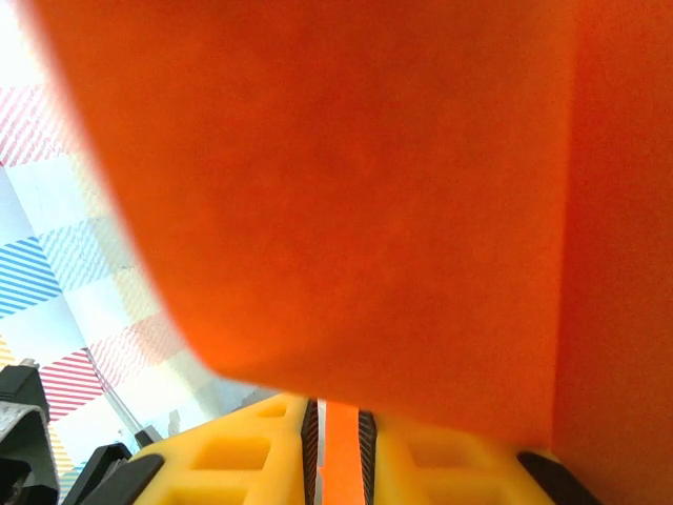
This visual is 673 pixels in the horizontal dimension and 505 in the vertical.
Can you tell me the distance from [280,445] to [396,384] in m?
0.024

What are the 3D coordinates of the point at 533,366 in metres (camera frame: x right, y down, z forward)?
(0.029, 0.016, 0.059)

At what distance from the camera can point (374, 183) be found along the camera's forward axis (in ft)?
0.217

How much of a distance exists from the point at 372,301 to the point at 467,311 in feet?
0.058

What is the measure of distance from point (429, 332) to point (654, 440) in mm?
32

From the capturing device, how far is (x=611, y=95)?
4.2 centimetres

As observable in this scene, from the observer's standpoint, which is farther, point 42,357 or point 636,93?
point 42,357

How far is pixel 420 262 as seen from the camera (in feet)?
0.216

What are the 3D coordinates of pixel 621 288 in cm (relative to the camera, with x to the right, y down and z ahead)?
(3.4, 0.4, 4.8)

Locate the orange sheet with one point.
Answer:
(347,189)

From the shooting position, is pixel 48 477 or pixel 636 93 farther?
pixel 48 477

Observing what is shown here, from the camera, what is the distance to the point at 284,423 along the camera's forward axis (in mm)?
72

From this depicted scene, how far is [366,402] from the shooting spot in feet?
0.274

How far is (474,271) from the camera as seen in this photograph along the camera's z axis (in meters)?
0.060

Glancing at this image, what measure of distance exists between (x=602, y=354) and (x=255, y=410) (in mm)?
58

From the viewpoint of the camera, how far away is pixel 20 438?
0.100 m

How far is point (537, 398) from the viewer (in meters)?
0.060

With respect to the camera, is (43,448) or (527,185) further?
(43,448)
